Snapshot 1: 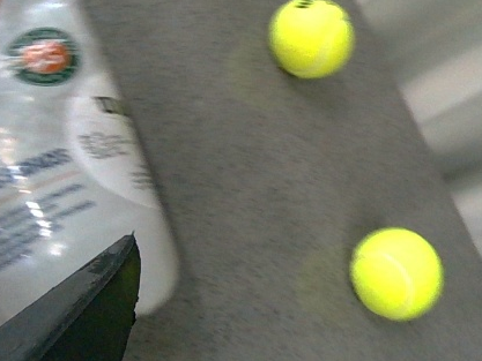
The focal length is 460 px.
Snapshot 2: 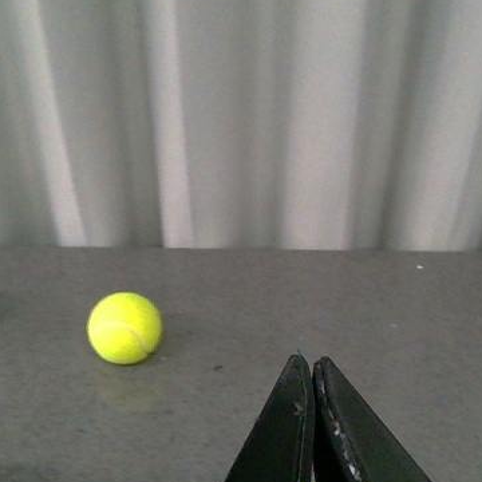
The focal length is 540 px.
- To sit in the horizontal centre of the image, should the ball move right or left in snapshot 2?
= right
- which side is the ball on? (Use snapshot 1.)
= right
